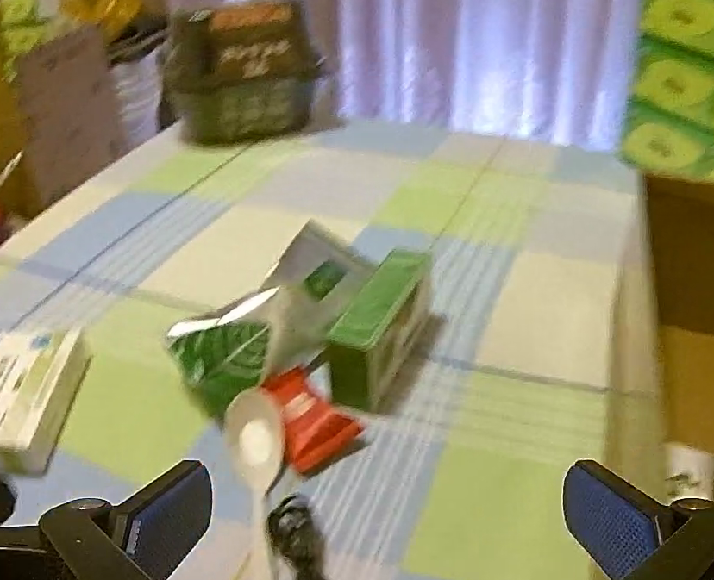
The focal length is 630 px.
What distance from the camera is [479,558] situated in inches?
12.18

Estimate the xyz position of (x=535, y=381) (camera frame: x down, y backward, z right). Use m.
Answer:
(0.062, -0.425, 0.122)

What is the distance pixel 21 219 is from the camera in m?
1.271

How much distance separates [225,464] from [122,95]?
4.752 ft

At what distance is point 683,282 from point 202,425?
1.172 ft

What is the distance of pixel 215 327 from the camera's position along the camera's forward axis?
1.348ft

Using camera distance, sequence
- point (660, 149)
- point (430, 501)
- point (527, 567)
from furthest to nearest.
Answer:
point (660, 149) > point (430, 501) > point (527, 567)

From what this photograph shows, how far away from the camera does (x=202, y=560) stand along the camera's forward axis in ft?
1.014

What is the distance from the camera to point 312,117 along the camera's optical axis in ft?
2.771

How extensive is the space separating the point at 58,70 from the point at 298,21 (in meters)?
0.805

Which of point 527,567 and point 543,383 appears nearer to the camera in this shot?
point 527,567

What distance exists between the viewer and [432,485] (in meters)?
0.353

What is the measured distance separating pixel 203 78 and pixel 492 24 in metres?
1.043

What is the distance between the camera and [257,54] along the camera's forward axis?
72.9 cm

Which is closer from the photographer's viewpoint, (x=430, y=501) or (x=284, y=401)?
(x=430, y=501)

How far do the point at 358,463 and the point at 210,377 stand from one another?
10.9 centimetres

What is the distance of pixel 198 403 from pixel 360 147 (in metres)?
0.451

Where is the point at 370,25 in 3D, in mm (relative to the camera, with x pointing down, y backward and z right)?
(-690, -1586, 31)

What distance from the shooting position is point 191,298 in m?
0.515

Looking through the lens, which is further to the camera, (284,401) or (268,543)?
(284,401)

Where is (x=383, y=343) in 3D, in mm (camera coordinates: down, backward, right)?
(32, -391, 16)

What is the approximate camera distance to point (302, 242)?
50.3 cm

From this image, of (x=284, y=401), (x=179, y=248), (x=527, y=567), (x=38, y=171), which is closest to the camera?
(x=527, y=567)
